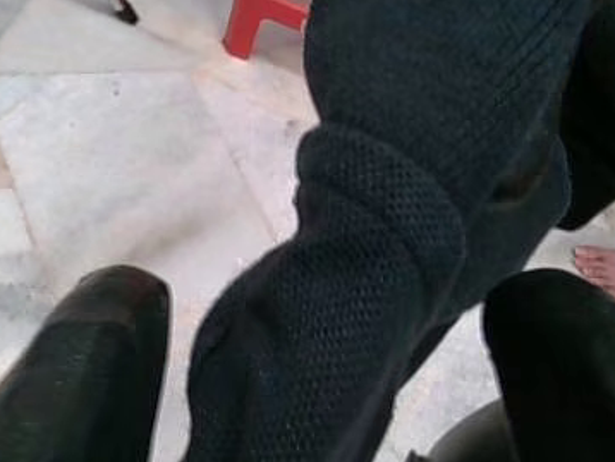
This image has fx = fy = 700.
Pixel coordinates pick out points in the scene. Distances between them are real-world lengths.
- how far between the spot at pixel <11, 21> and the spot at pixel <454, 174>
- 1225mm.
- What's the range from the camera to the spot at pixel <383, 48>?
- 95mm.
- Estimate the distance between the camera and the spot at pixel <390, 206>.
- 82mm.
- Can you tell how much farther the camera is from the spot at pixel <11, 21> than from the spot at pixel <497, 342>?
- 1057mm.
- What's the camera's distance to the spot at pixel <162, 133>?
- 1084mm.
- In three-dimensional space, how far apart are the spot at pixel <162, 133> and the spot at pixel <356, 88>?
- 1027mm.
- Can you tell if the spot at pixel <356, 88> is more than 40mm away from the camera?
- Yes.
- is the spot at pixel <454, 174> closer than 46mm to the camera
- No.
